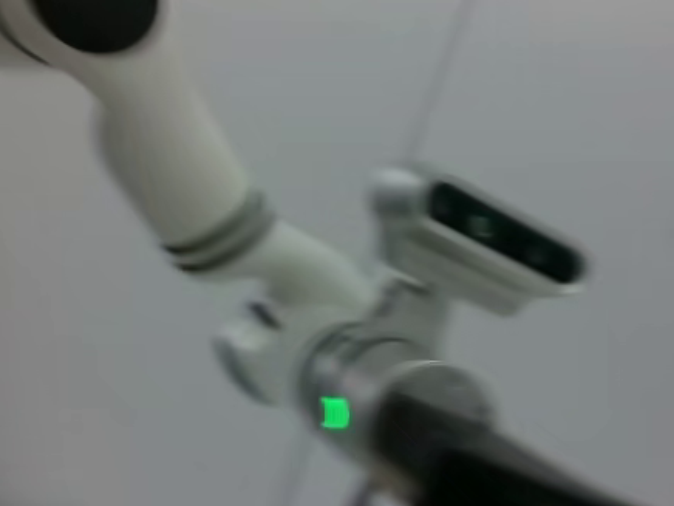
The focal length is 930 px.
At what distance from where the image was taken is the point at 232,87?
0.80 metres

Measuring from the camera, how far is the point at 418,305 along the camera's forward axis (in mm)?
441

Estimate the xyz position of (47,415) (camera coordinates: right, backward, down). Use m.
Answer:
(-0.234, -0.773, 0.132)

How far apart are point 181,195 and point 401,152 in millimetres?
431

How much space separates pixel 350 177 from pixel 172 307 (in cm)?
18.9

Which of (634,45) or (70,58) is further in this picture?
(634,45)

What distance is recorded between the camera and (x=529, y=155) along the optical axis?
853mm

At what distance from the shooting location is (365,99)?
2.701 ft

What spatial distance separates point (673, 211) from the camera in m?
0.88

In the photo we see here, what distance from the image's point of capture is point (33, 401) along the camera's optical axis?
771 millimetres

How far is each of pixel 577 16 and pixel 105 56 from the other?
59.0 centimetres

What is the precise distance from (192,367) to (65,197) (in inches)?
6.79

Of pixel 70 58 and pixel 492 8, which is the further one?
pixel 492 8

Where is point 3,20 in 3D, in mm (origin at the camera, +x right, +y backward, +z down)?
(-128, -375, -89)

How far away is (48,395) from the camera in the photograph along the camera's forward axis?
77.3 centimetres

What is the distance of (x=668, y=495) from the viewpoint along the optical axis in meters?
0.88

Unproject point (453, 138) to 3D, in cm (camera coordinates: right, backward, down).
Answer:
(10.5, -83.9, -10.3)

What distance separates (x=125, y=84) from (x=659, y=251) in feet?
2.05

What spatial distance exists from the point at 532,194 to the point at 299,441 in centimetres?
30.8

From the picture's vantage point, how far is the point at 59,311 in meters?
0.78
